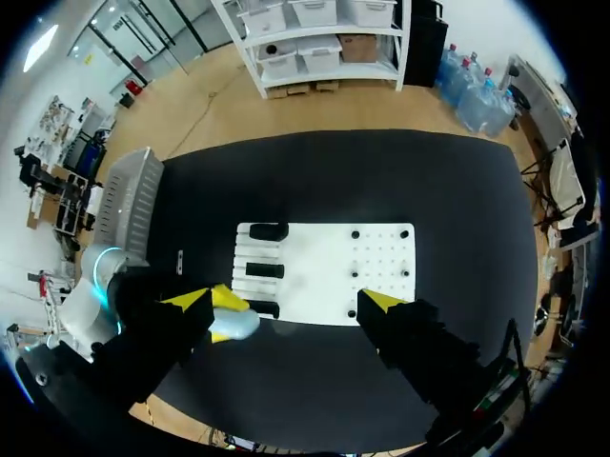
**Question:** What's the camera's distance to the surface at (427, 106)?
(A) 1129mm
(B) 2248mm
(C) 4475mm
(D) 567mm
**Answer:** (A)

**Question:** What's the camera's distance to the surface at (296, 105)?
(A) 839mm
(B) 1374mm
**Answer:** (B)

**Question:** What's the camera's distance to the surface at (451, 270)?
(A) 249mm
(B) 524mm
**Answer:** (A)

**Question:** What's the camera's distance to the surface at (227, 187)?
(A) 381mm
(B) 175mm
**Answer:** (A)

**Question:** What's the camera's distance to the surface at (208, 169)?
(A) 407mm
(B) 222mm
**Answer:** (A)

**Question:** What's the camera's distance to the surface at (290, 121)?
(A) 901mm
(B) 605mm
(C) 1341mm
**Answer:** (C)

